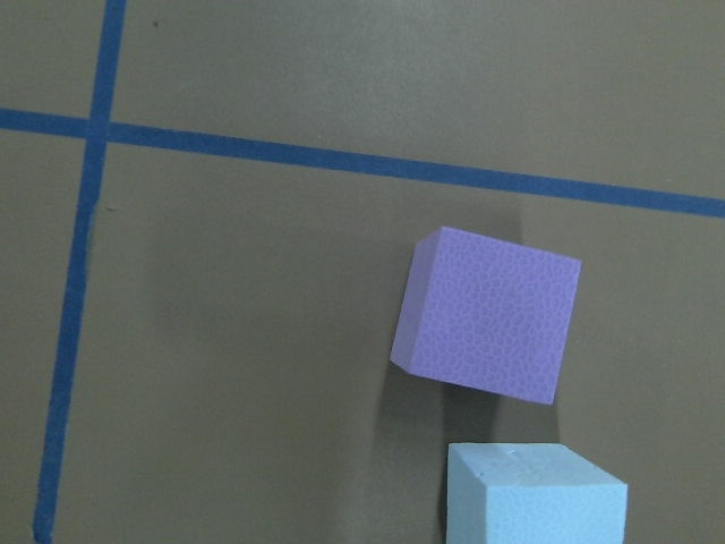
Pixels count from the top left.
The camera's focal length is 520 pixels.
I want the one farther from the camera, pixel column 548, row 43 or pixel column 414, row 290.
Pixel column 548, row 43.

depth of pixel column 31, row 426
25.0 cm.

Tell me the distance between pixel column 427, row 451 and pixel column 130, row 98.
23.2 cm.

Can you tell how far pixel column 427, row 451 is from the camera?
26.6 cm.

Based on this photo, what's the distance between pixel column 548, row 43 and pixel column 296, row 184?
15.6 cm.

What's the range from the camera to pixel column 296, row 184?
26.6 cm.

